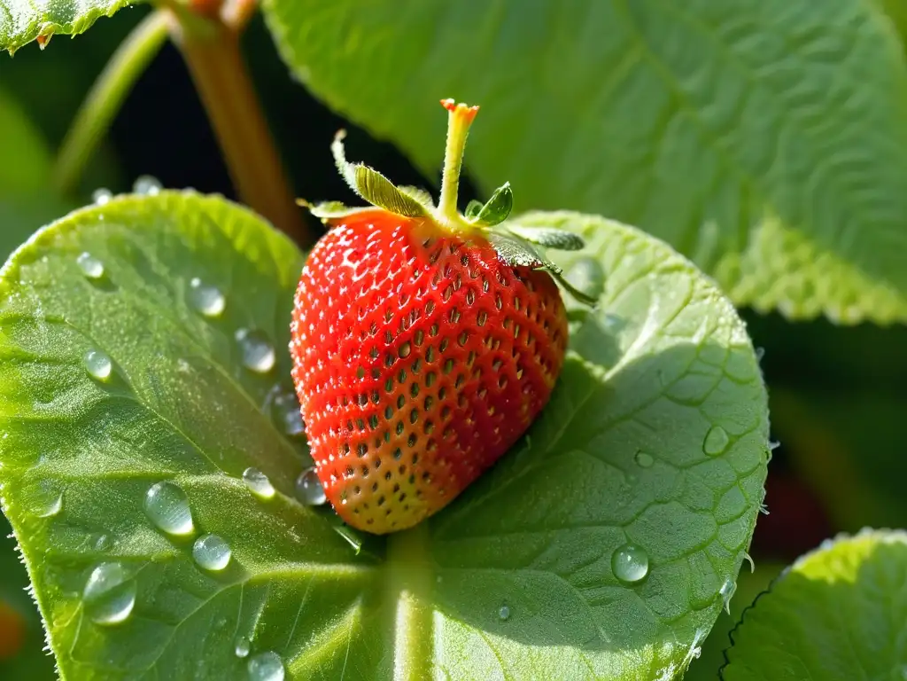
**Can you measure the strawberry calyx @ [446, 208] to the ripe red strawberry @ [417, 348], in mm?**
16 mm.

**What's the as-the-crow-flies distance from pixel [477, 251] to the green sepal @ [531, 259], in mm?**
6 mm.

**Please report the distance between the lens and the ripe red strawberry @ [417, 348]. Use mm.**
161 mm.

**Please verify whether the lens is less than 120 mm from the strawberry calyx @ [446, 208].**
No.

